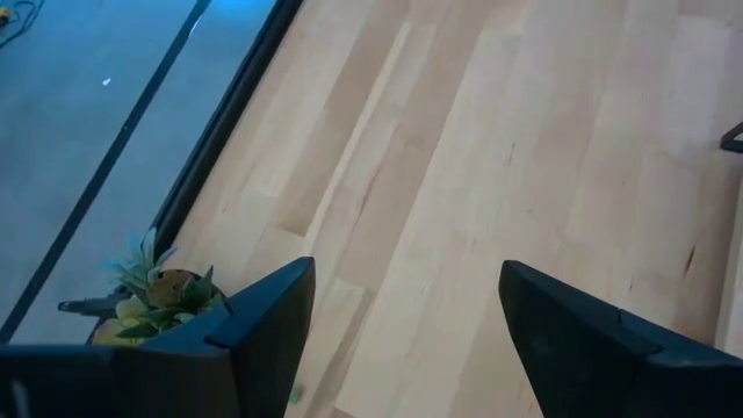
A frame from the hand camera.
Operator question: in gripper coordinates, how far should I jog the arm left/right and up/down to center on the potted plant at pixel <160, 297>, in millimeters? The gripper should go 175 mm left and 103 mm down.
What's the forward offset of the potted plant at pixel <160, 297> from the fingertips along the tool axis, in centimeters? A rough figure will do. 15 cm ahead.
